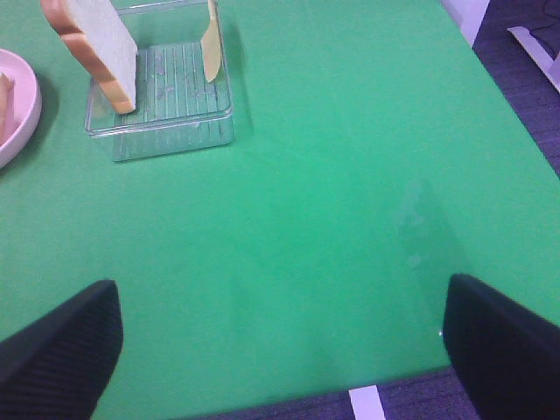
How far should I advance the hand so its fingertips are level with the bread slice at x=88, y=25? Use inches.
12.6 inches ahead.
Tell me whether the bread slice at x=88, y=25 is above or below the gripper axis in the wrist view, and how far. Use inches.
Nudge it 2.9 inches up.
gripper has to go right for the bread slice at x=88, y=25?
No.
